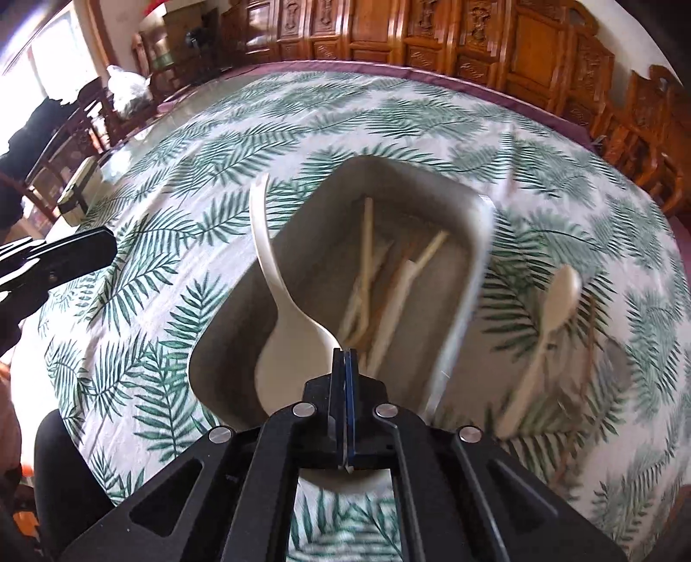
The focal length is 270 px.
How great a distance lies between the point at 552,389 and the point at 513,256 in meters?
0.120

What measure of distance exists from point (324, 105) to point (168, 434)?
483 millimetres

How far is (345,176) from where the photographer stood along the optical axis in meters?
0.194

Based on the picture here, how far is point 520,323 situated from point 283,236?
186 mm

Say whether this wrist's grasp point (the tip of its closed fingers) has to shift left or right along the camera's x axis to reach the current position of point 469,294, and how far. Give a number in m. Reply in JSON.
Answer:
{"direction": "right", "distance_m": 0.068}

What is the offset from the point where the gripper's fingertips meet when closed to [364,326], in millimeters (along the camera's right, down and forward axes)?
(13, -13, 51)

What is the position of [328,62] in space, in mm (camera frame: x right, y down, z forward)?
(-68, -1034, 871)

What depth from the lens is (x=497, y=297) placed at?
186mm

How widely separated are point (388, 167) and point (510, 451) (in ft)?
0.755

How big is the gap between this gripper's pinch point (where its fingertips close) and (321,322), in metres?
0.062

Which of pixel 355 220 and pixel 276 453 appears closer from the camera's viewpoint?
pixel 276 453

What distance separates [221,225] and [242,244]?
0.140 ft

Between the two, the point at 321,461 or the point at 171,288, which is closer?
the point at 321,461

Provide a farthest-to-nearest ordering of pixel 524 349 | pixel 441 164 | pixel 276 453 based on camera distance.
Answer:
pixel 441 164, pixel 524 349, pixel 276 453

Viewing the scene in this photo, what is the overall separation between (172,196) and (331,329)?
281 millimetres

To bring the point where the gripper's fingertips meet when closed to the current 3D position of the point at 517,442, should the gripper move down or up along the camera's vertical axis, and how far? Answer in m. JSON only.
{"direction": "down", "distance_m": 0.068}

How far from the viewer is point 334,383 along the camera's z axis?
3.73 inches

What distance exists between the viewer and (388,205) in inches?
8.75

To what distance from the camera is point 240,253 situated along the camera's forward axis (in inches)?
8.76

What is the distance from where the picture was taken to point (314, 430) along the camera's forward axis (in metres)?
0.074

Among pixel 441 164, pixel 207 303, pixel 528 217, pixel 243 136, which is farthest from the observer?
pixel 243 136

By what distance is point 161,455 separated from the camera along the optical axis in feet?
0.463

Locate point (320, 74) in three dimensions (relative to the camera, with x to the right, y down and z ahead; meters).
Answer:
(-0.055, -0.508, 0.468)

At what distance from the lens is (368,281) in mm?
194

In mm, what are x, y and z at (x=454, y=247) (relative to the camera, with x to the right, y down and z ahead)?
(91, -37, 206)

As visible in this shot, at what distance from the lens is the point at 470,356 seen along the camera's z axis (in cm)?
16.7

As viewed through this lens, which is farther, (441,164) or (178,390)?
(441,164)
